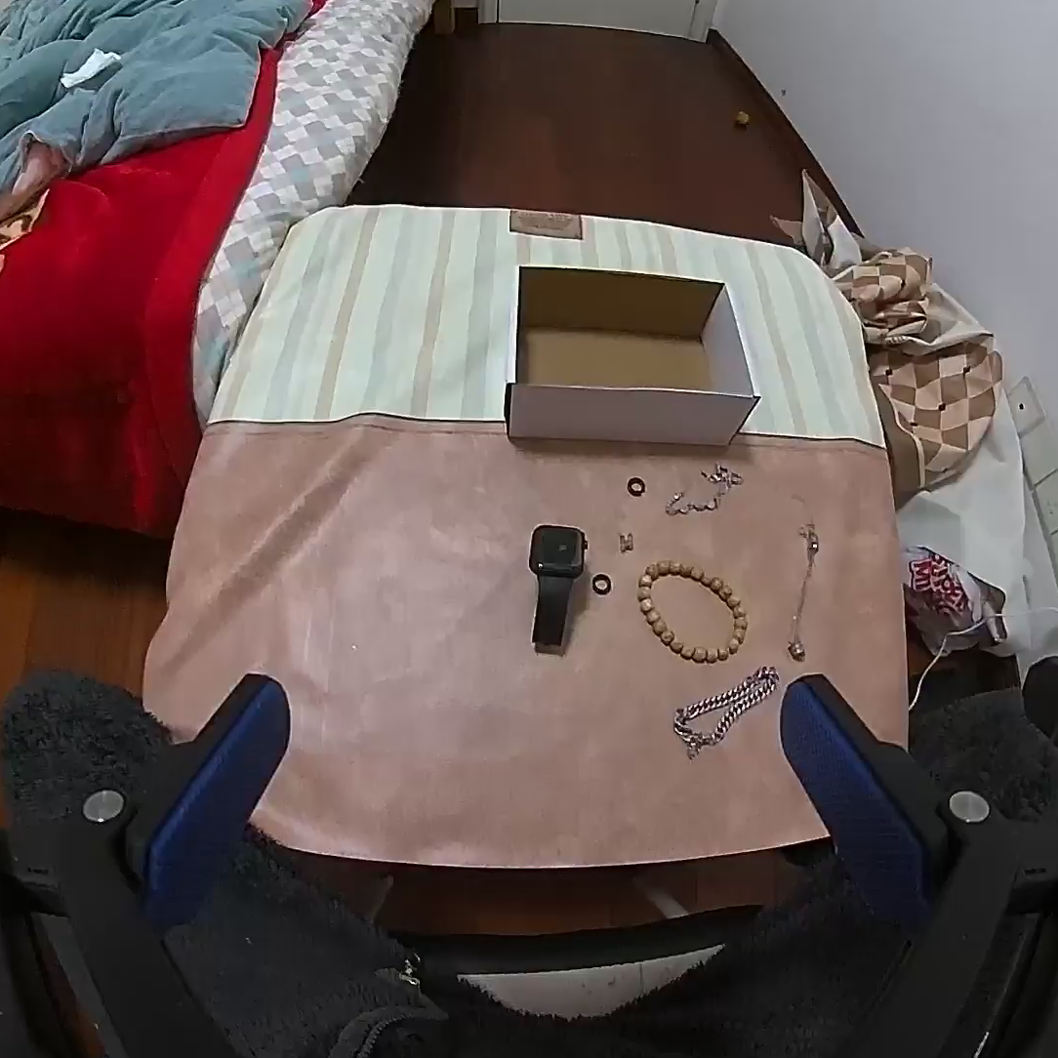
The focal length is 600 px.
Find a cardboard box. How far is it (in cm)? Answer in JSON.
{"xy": [642, 358], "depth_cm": 50.6}
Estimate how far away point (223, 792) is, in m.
0.080
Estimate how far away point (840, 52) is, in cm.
110.1
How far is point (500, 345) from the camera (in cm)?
50.3
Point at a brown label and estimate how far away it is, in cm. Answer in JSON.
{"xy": [523, 222], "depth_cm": 57.8}
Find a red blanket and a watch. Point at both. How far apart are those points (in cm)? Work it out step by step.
Red blanket: at (29, 380), depth ≈ 45.7 cm
Watch: at (555, 548), depth ≈ 37.8 cm
Gap in the image plane ≈ 56.7 cm
Depth gap = 45.7 − 37.8 = 7.9 cm
Total distance = √(gap in the image plane² + depth gap²) = √(56.7² + 7.9²) = 57.2 cm
